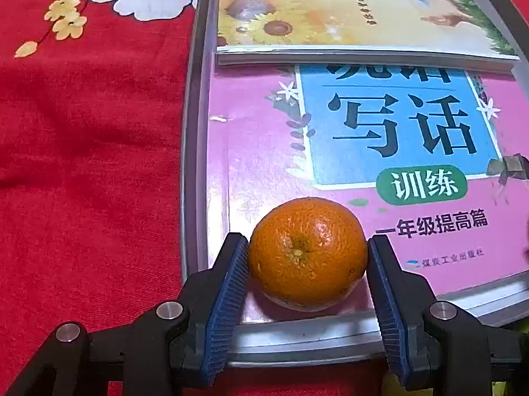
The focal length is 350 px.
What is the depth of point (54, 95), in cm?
15.4
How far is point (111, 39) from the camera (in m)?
0.175
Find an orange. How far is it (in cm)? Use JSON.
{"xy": [309, 252], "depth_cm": 10.5}
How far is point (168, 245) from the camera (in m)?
0.138
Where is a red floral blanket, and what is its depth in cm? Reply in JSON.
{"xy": [20, 124], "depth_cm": 14.6}
